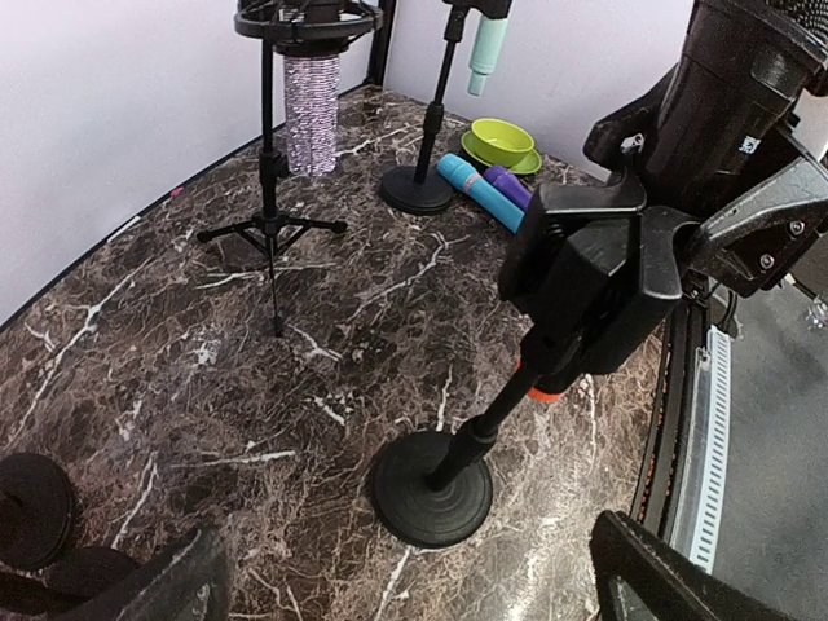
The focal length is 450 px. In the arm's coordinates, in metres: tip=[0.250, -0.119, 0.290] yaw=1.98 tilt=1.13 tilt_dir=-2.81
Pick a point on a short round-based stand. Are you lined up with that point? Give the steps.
Short round-based stand: at (432, 518)
Spot straight below the gripper: (353, 603)
Offset right in the image ~ 0.064 m
Offset up in the image ~ 0.074 m
Image right, in the arm's axes = (cos(yaw), sin(yaw)) = (cos(1.98), sin(1.98)) = (-0.398, 0.917)
Image up, in the arm's axes = (-sin(yaw), cos(yaw)) = (-0.917, -0.398)
Move = offset right * image right + offset up * image up = 0.064 * (-0.398, 0.917) + 0.074 * (-0.917, -0.398) = (-0.093, 0.029) m
Target = tip + move = (0.250, -0.119) + (-0.093, 0.029) = (0.157, -0.090) m
Distance to move = sqrt((-0.093)**2 + 0.029**2) = 0.097 m
Lined up (within 0.02 m)? 0.097 >= 0.02, so no
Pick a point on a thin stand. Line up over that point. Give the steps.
Thin stand: at (272, 220)
Spot straight below the gripper: (353, 603)
Offset right in the image ~ -0.113 m
Offset up in the image ~ 0.349 m
Image right, in the arm's axes = (cos(yaw), sin(yaw)) = (cos(1.98), sin(1.98)) = (-0.398, 0.917)
Image up, in the arm's axes = (-sin(yaw), cos(yaw)) = (-0.917, -0.398)
Move = offset right * image right + offset up * image up = -0.113 * (-0.398, 0.917) + 0.349 * (-0.917, -0.398) = (-0.275, -0.243) m
Target = tip + move = (0.250, -0.119) + (-0.275, -0.243) = (-0.025, -0.362) m
Distance to move = sqrt((-0.275)**2 + (-0.243)**2) = 0.367 m
Lined up before the move (within 0.02 m)? 0.367 >= 0.02, so no
